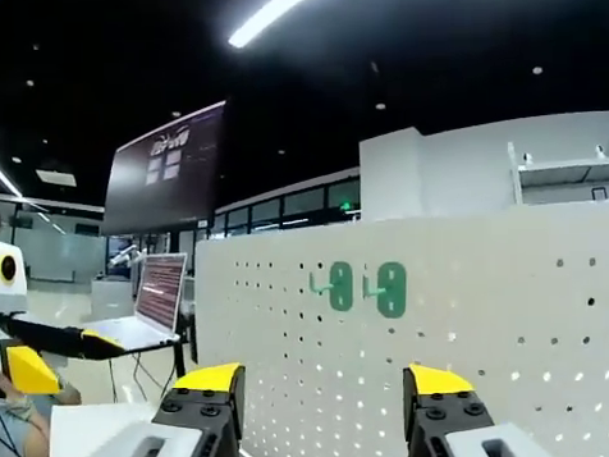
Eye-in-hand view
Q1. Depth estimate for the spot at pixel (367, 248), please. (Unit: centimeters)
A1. ~22.2 centimeters

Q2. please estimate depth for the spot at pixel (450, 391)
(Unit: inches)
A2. ~2.7 inches

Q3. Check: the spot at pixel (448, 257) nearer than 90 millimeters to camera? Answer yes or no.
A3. no

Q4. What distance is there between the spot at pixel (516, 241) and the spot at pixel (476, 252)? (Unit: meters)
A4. ~0.030 meters

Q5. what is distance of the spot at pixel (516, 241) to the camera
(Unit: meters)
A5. ~0.138 meters

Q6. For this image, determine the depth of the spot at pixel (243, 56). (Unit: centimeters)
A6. ~195.2 centimeters

